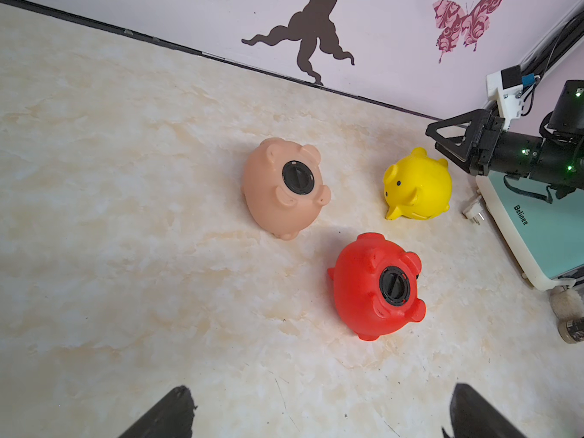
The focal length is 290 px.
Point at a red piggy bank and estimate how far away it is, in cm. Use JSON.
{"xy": [376, 287], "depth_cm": 32.0}
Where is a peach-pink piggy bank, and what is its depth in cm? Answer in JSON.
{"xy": [282, 189], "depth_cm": 33.6}
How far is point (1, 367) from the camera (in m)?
0.246
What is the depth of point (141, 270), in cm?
32.4
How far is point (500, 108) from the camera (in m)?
0.435
